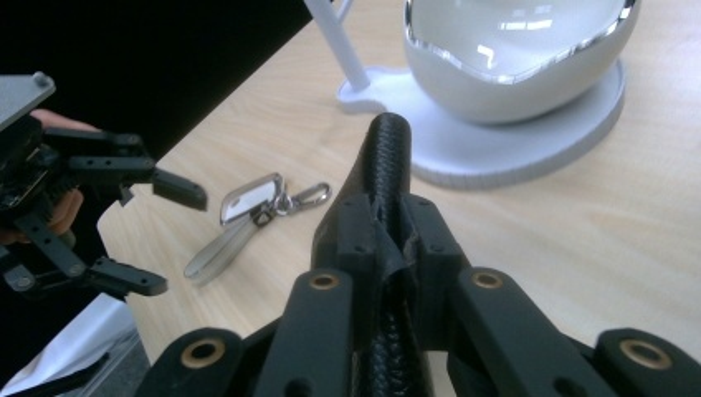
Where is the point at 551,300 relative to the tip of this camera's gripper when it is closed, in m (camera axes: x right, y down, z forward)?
(0.095, 0.046, 0.071)

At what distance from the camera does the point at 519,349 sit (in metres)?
0.053

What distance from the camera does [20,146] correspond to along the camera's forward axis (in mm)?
214

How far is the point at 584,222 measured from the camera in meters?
0.199

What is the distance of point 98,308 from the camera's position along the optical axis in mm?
1579

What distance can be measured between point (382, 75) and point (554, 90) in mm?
196

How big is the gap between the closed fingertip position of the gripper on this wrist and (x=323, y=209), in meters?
0.195

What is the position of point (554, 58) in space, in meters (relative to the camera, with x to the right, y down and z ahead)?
(0.107, -0.073, 0.186)

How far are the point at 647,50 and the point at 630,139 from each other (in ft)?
0.283

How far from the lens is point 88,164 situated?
23.5 centimetres

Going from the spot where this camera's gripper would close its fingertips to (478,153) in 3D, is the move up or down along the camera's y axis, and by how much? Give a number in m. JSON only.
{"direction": "up", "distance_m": 0.037}

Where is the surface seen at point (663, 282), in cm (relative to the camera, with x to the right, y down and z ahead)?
(14.7, 3.9, 16.7)

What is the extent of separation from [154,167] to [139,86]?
773 mm

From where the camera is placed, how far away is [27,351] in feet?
4.850

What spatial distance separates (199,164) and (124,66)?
0.581 meters

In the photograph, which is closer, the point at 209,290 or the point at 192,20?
the point at 209,290

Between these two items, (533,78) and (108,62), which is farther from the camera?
(108,62)

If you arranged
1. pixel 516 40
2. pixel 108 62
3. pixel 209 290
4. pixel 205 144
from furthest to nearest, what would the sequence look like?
pixel 108 62 → pixel 205 144 → pixel 209 290 → pixel 516 40

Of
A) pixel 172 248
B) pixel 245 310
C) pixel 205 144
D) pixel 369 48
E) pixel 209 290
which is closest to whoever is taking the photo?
pixel 245 310

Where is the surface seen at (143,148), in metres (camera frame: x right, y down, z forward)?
(-0.150, -0.036, 0.259)

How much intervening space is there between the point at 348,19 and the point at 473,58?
0.344 m

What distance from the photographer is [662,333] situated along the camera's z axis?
0.512 ft

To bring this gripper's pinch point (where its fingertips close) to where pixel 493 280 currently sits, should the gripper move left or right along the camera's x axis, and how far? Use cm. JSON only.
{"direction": "right", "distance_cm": 2.0}

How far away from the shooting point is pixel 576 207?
0.207 metres

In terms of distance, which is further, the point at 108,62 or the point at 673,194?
the point at 108,62

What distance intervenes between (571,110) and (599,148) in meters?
0.030

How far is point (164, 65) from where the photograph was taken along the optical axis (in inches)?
35.41
